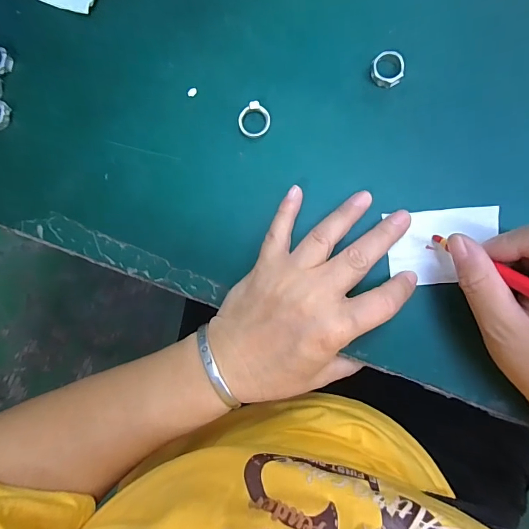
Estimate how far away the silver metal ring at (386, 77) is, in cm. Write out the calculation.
Edge pixels: (387, 50), (387, 88)
True size ≈ 2.6 cm
Apparent size = 88 - 50 = 38 px
Focal length ≈ 380 px
Depth = focal length × true size / apparent size = 380 × 2.6 / 38 = 26.0 cm
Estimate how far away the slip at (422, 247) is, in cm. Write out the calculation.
Edge pixels: (396, 243), (497, 234)
True size ≈ 6.9 cm
Apparent size = √((497 - 396)² + (243 - 234)²) = 101 px
Depth = focal length × true size / apparent size = 380 × 6.9 / 101 = 26.0 cm
